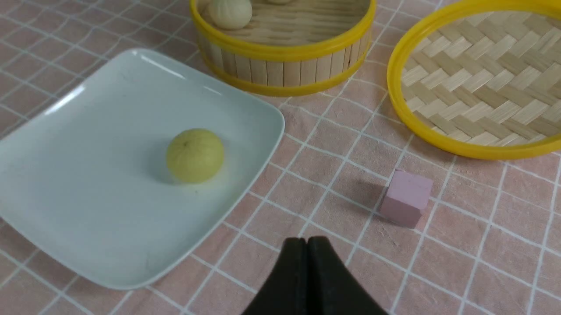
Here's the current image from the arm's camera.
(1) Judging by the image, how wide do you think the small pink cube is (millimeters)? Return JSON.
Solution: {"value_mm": 34}
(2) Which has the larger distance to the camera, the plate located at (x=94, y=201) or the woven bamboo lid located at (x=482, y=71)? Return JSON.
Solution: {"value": "woven bamboo lid"}
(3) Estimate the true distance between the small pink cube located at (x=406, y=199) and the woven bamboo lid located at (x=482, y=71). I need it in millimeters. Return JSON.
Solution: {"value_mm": 216}
